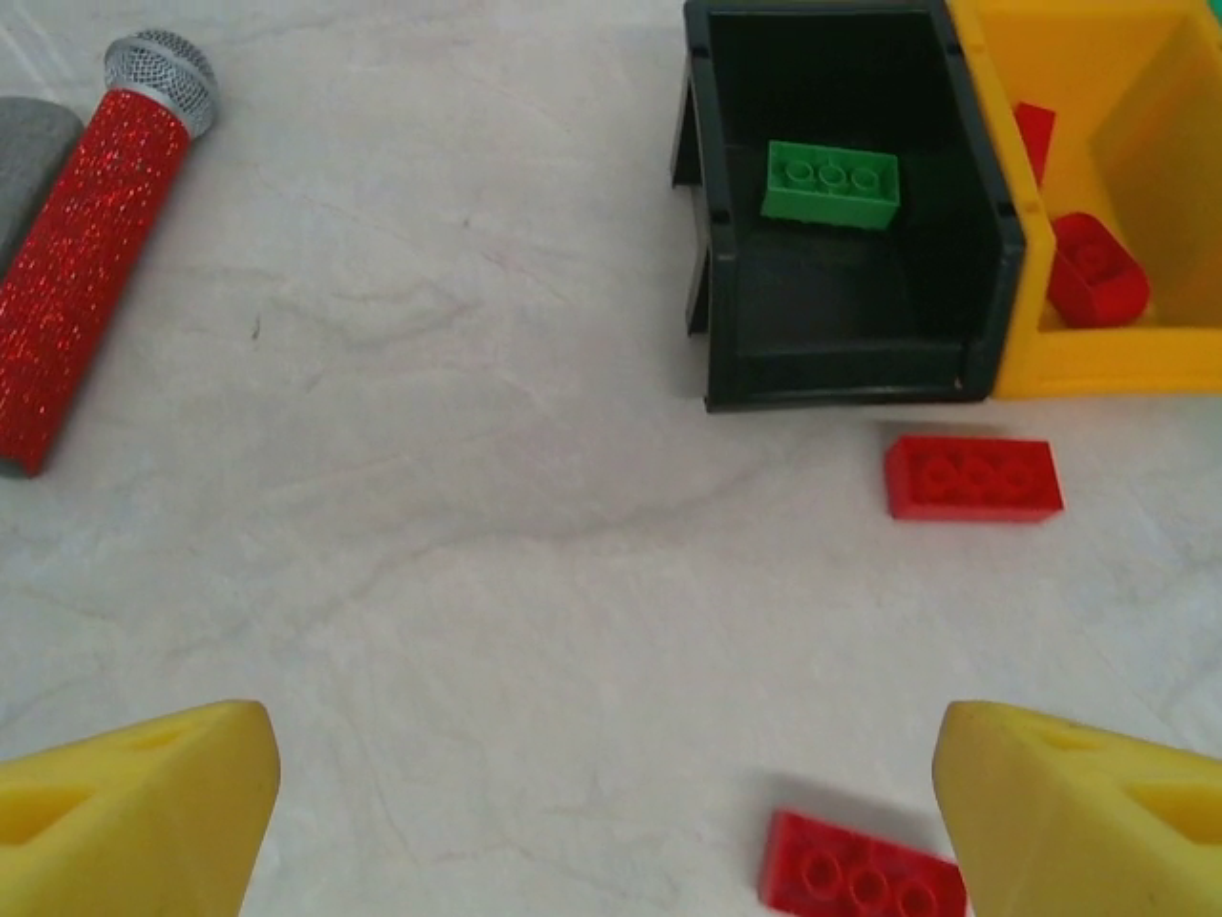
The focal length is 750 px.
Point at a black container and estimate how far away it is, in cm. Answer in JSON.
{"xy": [816, 314], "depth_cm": 36.1}
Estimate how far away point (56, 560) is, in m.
0.308
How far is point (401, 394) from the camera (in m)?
0.341
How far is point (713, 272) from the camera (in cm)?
28.4
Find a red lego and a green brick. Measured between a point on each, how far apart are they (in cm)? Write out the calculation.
Red lego: pixel (944, 478), depth ≈ 30.9 cm
Green brick: pixel (833, 186), depth ≈ 36.1 cm
Offset across the image ≈ 14.3 cm
Depth offset = 36.1 - 30.9 = 5.2 cm
Straight-line distance = √(offset across the image² + depth offset²) = √(14.3² + 5.2²) = 15.2 cm
